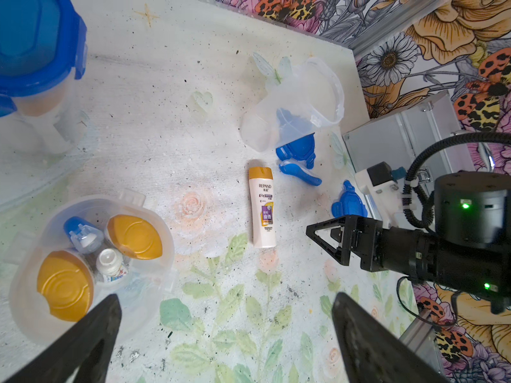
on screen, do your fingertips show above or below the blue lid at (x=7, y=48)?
Below
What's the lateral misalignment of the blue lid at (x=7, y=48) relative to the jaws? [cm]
left by 11.5
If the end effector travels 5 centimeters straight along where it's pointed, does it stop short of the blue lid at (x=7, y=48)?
Yes
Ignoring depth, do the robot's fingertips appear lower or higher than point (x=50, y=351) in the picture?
Higher
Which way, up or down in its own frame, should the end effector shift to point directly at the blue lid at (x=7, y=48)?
up
